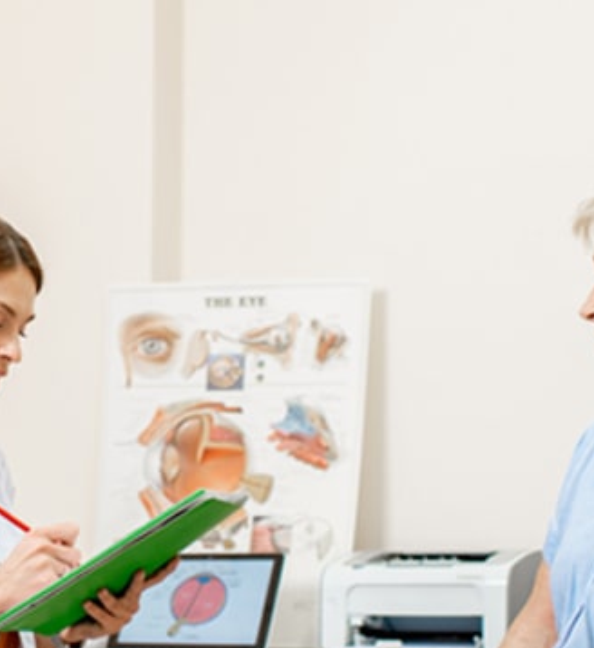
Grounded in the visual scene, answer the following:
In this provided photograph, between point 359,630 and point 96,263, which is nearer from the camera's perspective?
point 359,630

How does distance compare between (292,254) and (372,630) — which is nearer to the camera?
(372,630)

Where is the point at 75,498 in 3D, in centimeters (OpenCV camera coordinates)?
(-49, 38, 381)

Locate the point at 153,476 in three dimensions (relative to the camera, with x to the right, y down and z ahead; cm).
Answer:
(-31, 33, 368)

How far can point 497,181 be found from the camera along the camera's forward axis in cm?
361

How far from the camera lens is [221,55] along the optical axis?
3.92 m

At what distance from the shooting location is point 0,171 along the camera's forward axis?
397cm

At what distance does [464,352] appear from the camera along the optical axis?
3598 mm

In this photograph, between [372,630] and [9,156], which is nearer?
[372,630]

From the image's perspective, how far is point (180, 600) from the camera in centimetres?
336

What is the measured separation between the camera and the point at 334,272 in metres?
3.74

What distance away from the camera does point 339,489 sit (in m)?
3.54

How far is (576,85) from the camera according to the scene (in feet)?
11.7

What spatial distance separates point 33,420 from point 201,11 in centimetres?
100

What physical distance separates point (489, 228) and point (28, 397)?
1.10m

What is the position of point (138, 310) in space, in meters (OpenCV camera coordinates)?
(-0.34, -0.03, 3.75)

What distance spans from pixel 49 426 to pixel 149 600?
623mm

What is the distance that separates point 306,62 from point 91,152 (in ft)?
1.71

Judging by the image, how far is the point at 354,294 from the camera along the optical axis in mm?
3628

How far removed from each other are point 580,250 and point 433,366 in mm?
386

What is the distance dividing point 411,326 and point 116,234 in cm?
70
